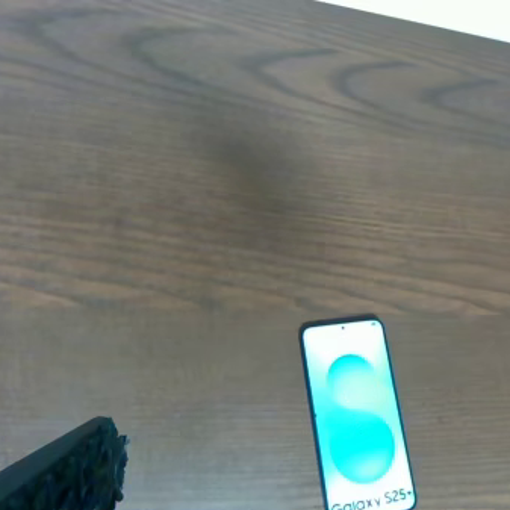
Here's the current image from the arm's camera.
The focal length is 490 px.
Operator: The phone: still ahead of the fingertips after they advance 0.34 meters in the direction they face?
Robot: no
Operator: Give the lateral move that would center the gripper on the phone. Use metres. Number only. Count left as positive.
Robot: -0.020
